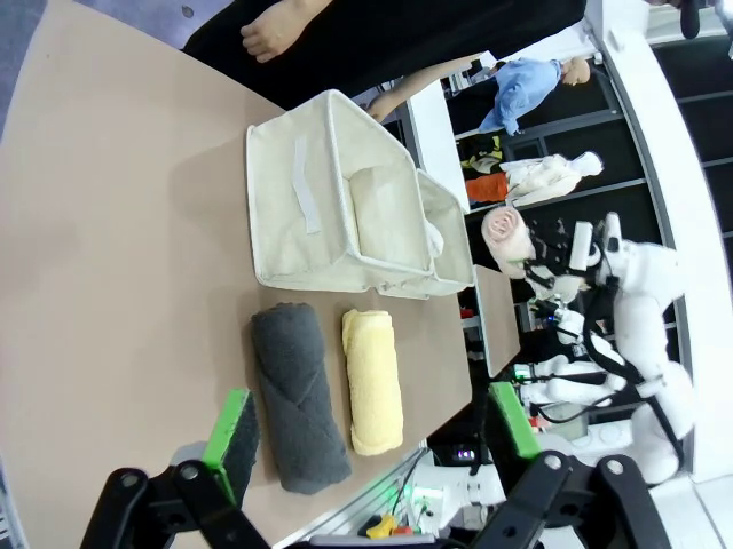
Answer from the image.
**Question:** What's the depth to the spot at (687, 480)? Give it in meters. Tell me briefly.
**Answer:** About 2.906 metres from the camera.

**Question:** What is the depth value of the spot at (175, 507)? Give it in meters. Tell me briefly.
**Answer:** 0.085 metres from the camera.

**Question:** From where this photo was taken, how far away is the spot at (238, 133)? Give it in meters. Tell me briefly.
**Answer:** I'd say 0.497 metres.

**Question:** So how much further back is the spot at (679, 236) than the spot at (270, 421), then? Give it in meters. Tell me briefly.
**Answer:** Roughly 2.930 metres.

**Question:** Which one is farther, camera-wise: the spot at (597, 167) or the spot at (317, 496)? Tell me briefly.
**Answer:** The more distant is the spot at (597, 167).

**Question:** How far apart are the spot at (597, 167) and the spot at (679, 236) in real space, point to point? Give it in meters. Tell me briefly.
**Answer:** Roughly 1.278 metres.

